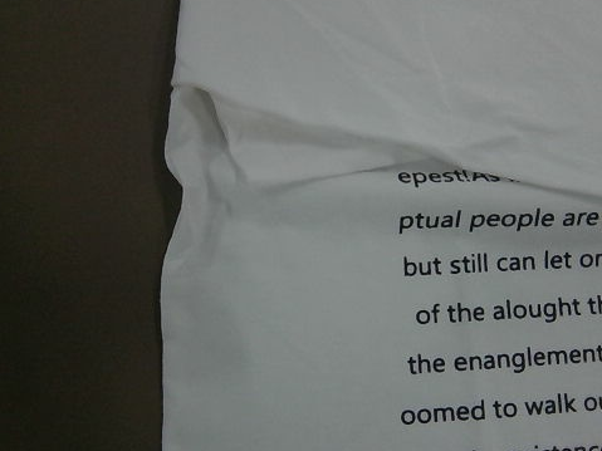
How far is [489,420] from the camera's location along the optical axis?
26.4 cm

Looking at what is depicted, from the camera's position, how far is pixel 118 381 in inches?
9.93

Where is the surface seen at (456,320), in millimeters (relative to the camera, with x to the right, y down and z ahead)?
(72, 44, 269)

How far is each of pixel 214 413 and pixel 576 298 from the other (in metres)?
0.177

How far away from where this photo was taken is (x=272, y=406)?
0.256 metres

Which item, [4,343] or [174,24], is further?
[174,24]

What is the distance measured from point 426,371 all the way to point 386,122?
0.117 m

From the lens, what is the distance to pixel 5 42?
0.873 ft

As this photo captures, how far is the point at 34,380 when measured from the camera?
249 mm

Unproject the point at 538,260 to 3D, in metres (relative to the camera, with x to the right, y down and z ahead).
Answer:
(0.113, 0.017, 0.277)

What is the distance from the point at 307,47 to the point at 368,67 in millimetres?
30

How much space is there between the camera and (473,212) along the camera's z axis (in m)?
0.275

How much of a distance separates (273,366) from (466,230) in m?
0.110

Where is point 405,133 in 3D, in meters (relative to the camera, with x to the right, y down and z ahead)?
(0.049, -0.043, 0.277)

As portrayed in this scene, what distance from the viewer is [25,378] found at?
9.79 inches

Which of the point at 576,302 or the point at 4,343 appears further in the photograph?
the point at 576,302

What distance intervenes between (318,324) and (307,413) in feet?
0.131

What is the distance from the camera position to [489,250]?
0.275 m

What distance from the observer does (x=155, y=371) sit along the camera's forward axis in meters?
0.254

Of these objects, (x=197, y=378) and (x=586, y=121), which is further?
(x=586, y=121)

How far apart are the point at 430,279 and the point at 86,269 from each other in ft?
0.511
